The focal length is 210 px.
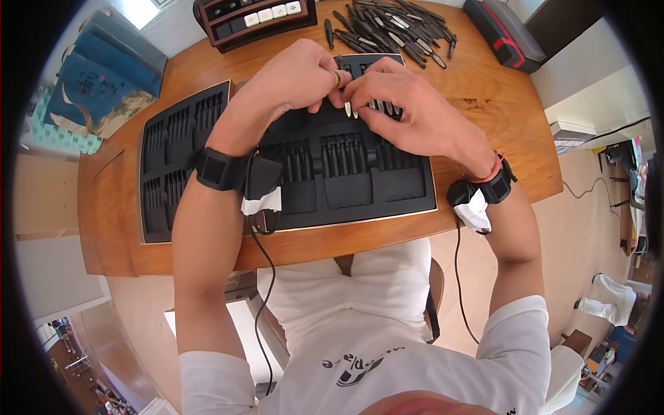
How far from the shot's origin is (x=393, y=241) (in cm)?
28.0

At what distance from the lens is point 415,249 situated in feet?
1.587

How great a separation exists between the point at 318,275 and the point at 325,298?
0.059 meters

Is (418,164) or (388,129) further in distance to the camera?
(418,164)

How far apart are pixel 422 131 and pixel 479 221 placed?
14.4 centimetres

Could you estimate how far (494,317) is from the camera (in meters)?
0.200

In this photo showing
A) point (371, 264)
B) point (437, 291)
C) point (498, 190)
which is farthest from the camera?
point (437, 291)

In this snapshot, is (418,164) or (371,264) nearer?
(418,164)

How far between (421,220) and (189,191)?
0.287 metres

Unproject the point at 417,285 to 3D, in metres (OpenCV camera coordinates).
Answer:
(0.185, 0.184, 0.452)

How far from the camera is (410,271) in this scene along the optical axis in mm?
453

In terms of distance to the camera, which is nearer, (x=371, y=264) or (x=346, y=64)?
(x=346, y=64)

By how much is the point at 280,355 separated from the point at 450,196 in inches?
23.66

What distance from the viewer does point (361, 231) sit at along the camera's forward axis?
0.915 feet

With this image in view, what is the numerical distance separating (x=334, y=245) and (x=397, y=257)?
0.808ft

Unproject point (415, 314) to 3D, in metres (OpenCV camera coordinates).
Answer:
(0.182, 0.259, 0.441)

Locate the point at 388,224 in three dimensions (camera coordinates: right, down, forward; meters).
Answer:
(0.065, 0.024, 0.277)

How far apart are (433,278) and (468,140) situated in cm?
45.2

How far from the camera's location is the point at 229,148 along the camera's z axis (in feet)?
0.544

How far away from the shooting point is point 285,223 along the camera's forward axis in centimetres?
25.5

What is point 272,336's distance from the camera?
1.684 feet

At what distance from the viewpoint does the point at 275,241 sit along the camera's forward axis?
0.904ft

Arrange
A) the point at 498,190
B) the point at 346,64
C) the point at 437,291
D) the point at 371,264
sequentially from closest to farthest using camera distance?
the point at 498,190 < the point at 346,64 < the point at 371,264 < the point at 437,291
